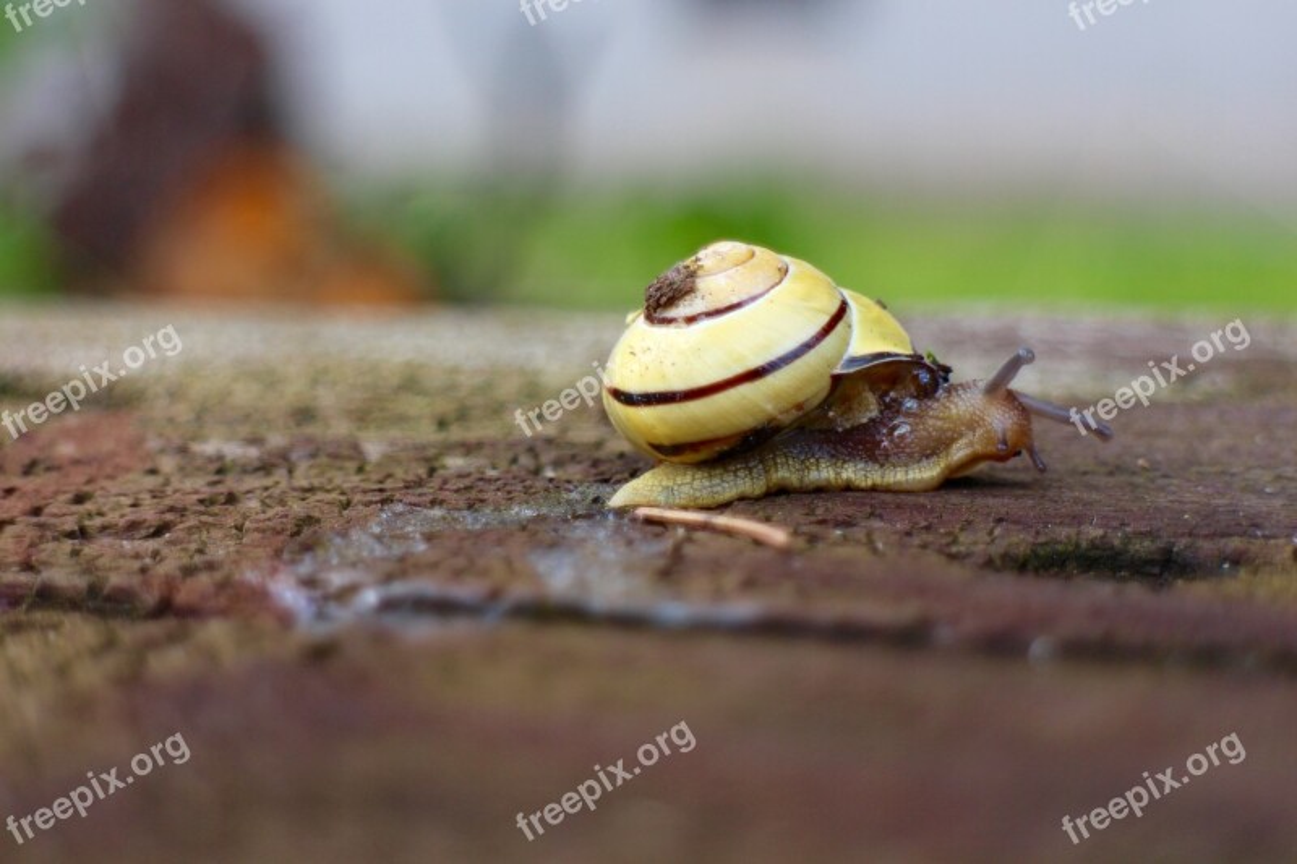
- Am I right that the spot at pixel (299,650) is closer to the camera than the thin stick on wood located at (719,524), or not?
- yes
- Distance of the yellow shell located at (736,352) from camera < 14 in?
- yes
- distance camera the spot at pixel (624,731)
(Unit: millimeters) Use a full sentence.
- The spot at pixel (624,731) sits 110 mm from the camera.
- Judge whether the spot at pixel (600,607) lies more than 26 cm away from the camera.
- no
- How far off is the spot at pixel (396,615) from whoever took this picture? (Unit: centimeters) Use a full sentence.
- The spot at pixel (396,615) has a depth from the camera of 12.1 cm.
